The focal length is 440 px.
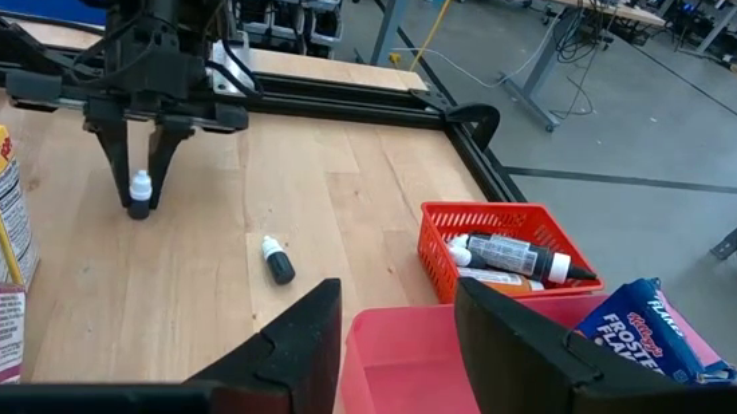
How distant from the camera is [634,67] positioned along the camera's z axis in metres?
4.53

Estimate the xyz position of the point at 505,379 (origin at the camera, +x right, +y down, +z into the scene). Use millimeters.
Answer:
(25, 31, 78)

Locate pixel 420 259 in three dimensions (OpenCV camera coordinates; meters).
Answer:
(0.052, 0.053, 0.439)

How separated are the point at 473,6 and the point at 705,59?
3.17 m

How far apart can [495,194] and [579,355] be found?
1.616 feet

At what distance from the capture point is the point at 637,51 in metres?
5.03

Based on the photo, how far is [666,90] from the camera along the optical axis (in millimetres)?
4260

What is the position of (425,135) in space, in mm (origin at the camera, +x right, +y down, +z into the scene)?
(81, -101, 629)

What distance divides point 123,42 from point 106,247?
16.3 centimetres

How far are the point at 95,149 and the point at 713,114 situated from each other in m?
5.05

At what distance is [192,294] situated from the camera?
33.8 cm

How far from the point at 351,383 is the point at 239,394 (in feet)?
0.85

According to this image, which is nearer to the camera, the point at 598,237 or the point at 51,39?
the point at 51,39

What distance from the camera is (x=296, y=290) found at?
0.37m

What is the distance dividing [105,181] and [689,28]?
22.705 feet

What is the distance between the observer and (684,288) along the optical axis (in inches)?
77.94

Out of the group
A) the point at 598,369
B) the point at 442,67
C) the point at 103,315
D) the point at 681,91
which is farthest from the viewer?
the point at 681,91

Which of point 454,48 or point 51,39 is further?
point 454,48

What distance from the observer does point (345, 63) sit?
71.7cm

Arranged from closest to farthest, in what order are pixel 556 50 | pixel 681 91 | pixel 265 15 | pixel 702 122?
pixel 265 15
pixel 556 50
pixel 702 122
pixel 681 91

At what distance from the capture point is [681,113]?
385.6cm

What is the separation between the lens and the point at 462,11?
4458 mm

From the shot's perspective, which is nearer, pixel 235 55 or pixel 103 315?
pixel 103 315
